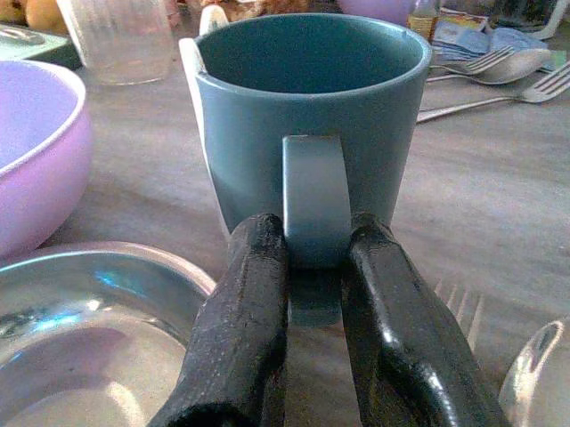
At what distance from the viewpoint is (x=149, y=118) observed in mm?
281

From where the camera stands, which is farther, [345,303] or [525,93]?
[525,93]

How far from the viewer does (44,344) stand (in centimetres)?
13.8

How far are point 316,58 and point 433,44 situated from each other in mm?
275

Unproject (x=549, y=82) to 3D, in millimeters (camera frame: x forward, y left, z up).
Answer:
(308, -225, 108)

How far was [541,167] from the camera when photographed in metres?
0.229

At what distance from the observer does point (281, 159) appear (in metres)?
0.096

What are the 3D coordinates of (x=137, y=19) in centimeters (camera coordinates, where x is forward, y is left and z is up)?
(29.5, 12.3, 15.7)

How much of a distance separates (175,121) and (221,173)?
18.5 centimetres

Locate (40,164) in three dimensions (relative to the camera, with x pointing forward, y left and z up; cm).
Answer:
(13.1, 9.0, 1.6)

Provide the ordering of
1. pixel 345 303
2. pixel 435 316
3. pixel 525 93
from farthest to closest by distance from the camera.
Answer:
pixel 525 93 → pixel 345 303 → pixel 435 316

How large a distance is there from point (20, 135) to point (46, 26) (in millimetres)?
287

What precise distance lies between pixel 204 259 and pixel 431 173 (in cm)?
14.7

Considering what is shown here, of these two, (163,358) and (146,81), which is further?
(146,81)

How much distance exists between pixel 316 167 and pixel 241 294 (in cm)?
3.7

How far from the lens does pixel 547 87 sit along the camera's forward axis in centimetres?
30.2

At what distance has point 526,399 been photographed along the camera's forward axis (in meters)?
0.115

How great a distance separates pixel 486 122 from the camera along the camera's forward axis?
0.888 feet

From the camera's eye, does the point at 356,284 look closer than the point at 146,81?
Yes

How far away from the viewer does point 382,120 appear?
0.097 meters

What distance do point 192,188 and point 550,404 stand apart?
18.7 cm

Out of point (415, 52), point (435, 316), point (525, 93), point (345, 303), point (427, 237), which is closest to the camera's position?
point (435, 316)

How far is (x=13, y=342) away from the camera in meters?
0.137
